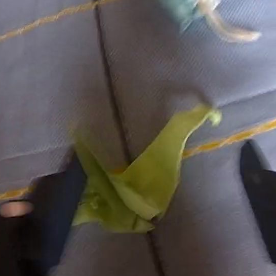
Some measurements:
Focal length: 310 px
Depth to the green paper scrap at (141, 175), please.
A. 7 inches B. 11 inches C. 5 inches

A.

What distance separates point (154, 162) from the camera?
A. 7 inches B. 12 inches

A.

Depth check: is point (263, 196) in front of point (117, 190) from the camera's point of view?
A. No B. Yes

B.

